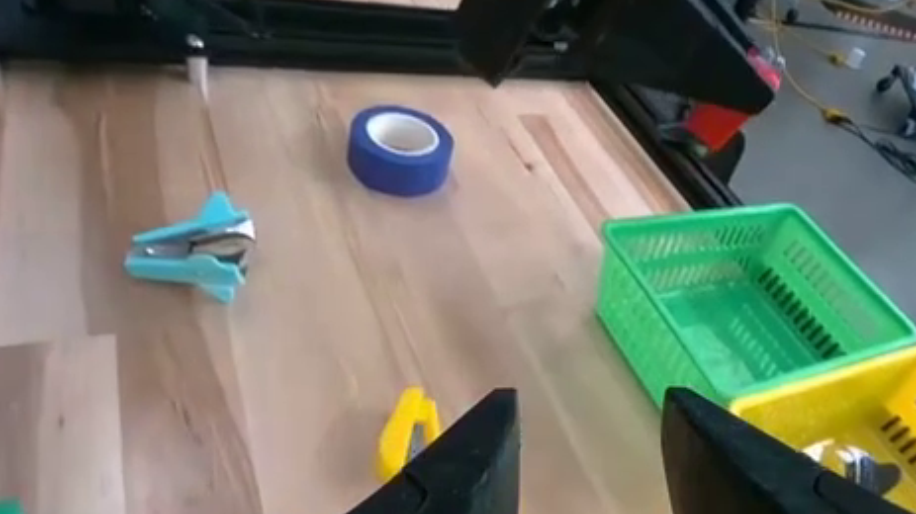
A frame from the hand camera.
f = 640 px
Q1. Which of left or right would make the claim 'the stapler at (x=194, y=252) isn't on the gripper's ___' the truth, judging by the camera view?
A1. right

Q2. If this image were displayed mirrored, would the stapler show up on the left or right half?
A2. right

